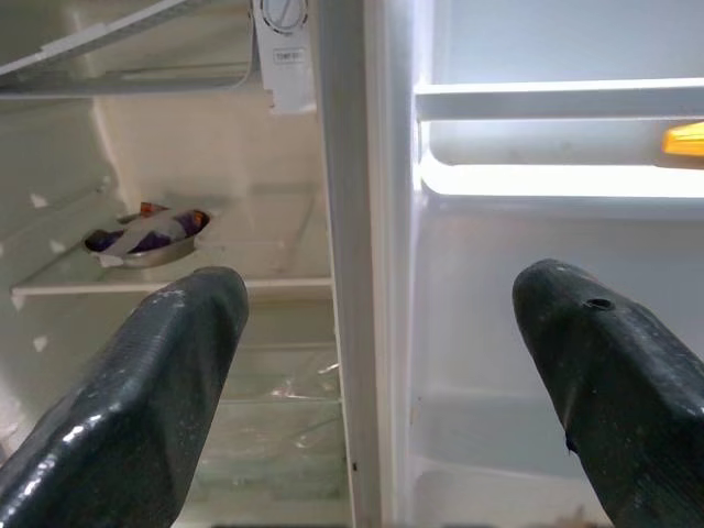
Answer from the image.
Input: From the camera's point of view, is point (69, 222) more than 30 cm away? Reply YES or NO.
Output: YES
